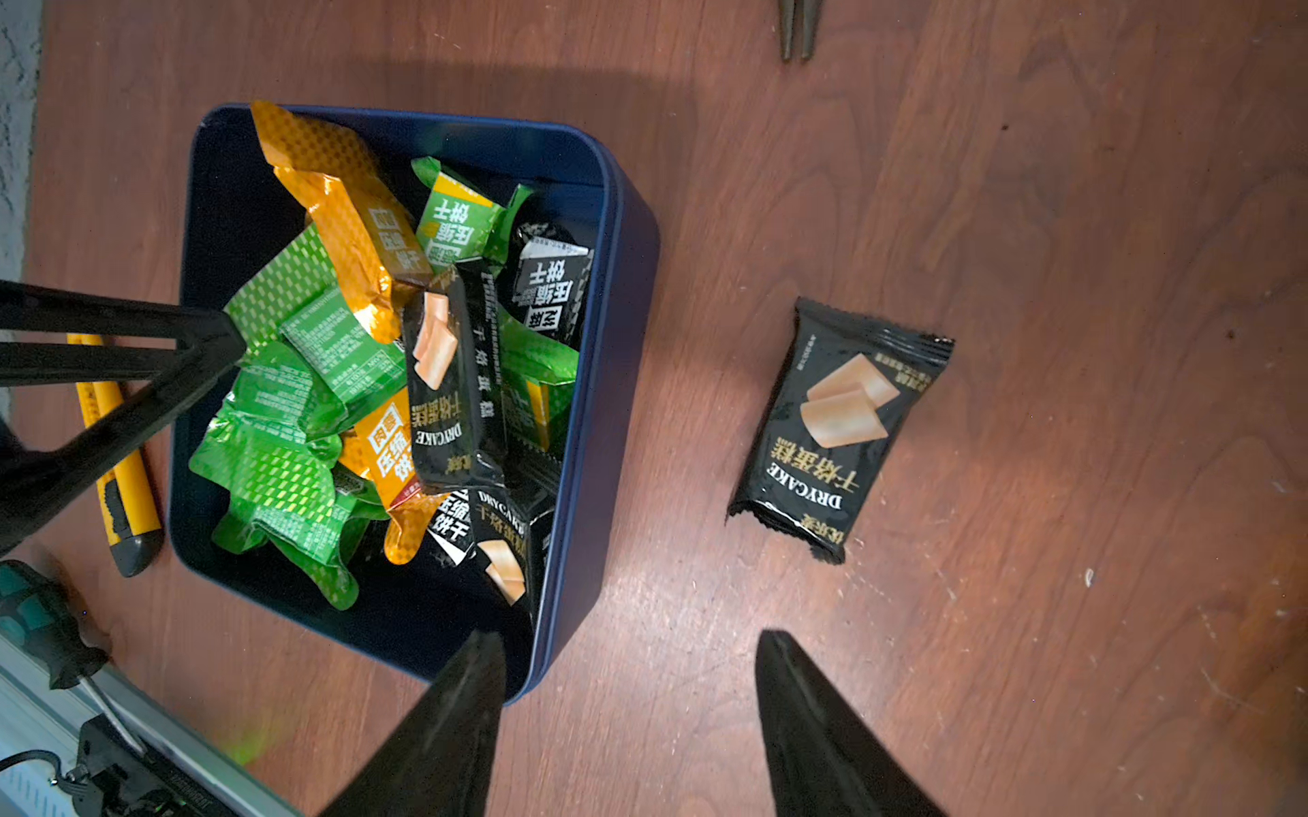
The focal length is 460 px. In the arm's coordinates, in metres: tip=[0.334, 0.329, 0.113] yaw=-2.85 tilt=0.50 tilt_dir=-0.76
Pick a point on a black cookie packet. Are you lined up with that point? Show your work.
Black cookie packet: pixel (860, 367)
Spot straight below the gripper: (703, 525)
Error right in the picture ≈ 0.058 m
Error up in the picture ≈ 0.062 m
Picture right, in the arm's axes = (cos(yaw), sin(yaw)) = (cos(-2.85), sin(-2.85)) = (-0.958, -0.287)
Picture up, in the arm's axes = (-sin(yaw), cos(yaw)) = (0.287, -0.958)
Move = error right · picture right + error up · picture up = 0.058 · (-0.958, -0.287) + 0.062 · (0.287, -0.958) = (-0.038, -0.076) m
Goal = tip + move = (0.334, 0.329) + (-0.038, -0.076) = (0.296, 0.253) m
Length of the move = √((-0.038)² + (-0.076)²) = 0.085 m
Lined up (within 0.02 m)? 0.085 ≥ 0.02, so no
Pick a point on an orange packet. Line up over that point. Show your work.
Orange packet: pixel (320, 157)
Spot straight below the gripper: (703, 525)
Error right in the picture ≈ -0.135 m
Error up in the picture ≈ 0.134 m
Picture right, in the arm's axes = (cos(yaw), sin(yaw)) = (cos(-2.85), sin(-2.85)) = (-0.958, -0.287)
Picture up, in the arm's axes = (-sin(yaw), cos(yaw)) = (0.287, -0.958)
Move = error right · picture right + error up · picture up = -0.135 · (-0.958, -0.287) + 0.134 · (0.287, -0.958) = (0.168, -0.090) m
Goal = tip + move = (0.334, 0.329) + (0.168, -0.090) = (0.502, 0.239) m
Length of the move = √(0.168² + (-0.090)²) = 0.191 m
Lined up before moving (within 0.02 m)? 0.191 ≥ 0.02, so no
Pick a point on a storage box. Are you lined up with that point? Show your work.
Storage box: pixel (234, 250)
Spot straight below the gripper: (703, 525)
Error right in the picture ≈ -0.207 m
Error up in the picture ≈ 0.111 m
Picture right, in the arm's axes = (cos(yaw), sin(yaw)) = (cos(-2.85), sin(-2.85)) = (-0.958, -0.287)
Picture up, in the arm's axes = (-sin(yaw), cos(yaw)) = (0.287, -0.958)
Move = error right · picture right + error up · picture up = -0.207 · (-0.958, -0.287) + 0.111 · (0.287, -0.958) = (0.230, -0.047) m
Goal = tip + move = (0.334, 0.329) + (0.230, -0.047) = (0.564, 0.282) m
Length of the move = √(0.230² + (-0.047)²) = 0.235 m
Lined up (within 0.02 m)? 0.235 ≥ 0.02, so no
